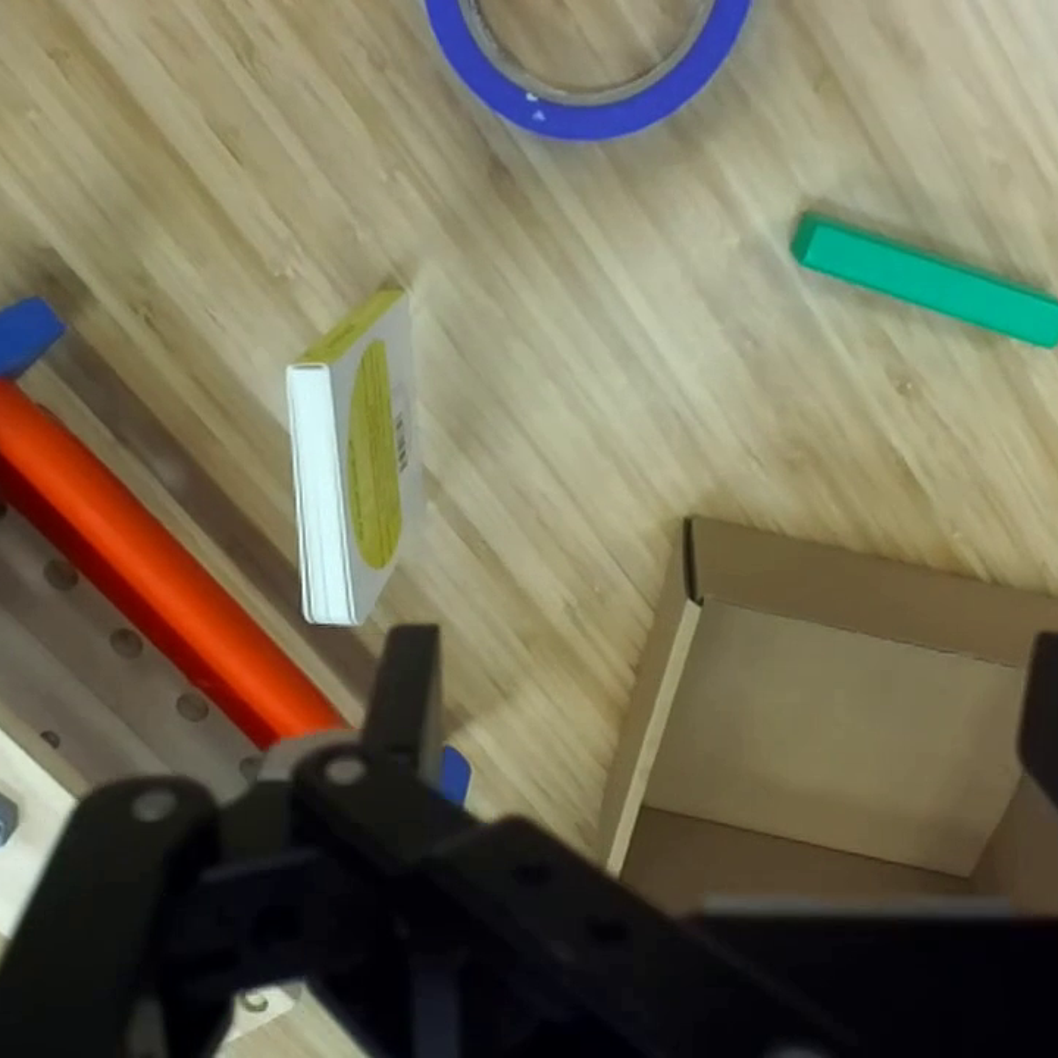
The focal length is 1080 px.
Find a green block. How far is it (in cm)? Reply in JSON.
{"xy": [842, 252], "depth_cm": 34.9}
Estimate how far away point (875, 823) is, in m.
0.477
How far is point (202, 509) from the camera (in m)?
0.445
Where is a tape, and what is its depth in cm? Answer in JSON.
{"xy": [556, 112], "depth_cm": 34.2}
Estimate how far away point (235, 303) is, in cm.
40.6
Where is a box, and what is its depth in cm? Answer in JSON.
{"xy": [816, 773], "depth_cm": 47.0}
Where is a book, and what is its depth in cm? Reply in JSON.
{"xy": [353, 376], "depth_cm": 33.4}
